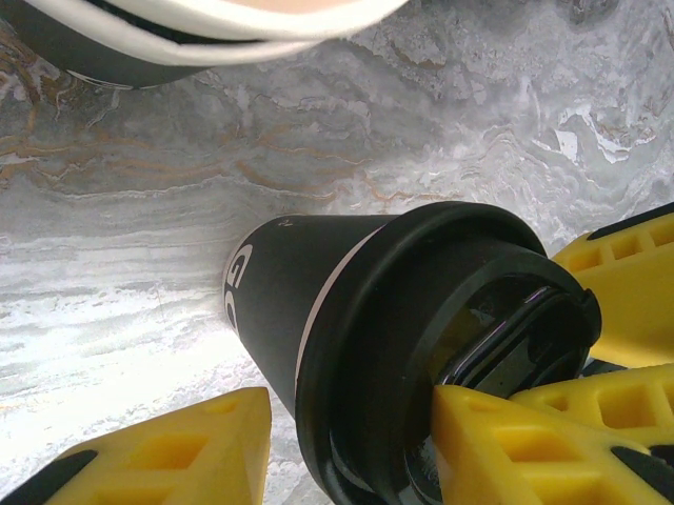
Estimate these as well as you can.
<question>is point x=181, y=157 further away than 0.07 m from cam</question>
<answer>Yes</answer>
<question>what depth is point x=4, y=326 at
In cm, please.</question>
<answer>14.2 cm</answer>
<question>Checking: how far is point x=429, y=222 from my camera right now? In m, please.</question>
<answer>0.095 m</answer>
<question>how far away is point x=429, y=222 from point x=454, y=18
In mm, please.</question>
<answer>191 mm</answer>
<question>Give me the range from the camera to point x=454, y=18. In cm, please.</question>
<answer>23.2 cm</answer>
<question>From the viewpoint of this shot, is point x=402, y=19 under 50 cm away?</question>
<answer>Yes</answer>
